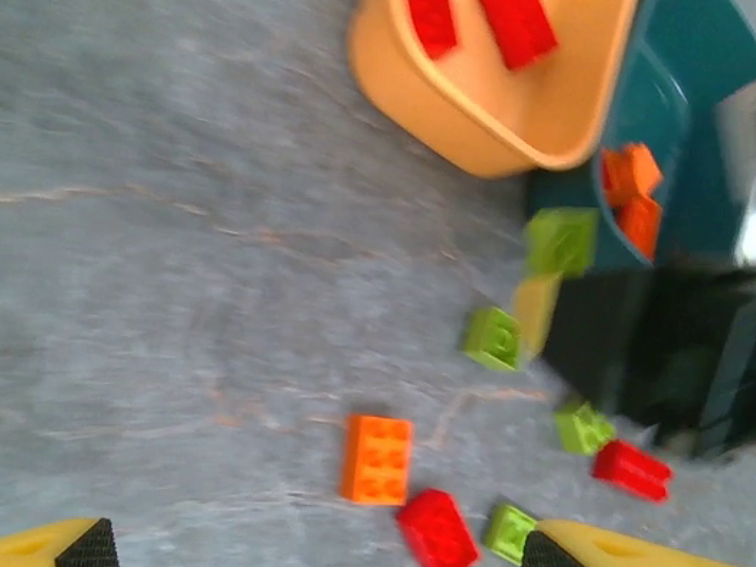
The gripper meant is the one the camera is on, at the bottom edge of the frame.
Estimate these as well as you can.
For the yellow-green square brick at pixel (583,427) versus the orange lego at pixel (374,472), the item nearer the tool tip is the orange lego.
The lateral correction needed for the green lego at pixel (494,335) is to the right.
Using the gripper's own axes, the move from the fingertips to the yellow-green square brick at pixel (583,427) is 18.6 cm right, 15.9 cm down and 26.3 cm forward.
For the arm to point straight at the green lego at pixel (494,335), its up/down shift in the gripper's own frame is 8.4 cm down.
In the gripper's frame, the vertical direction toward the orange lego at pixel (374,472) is down.
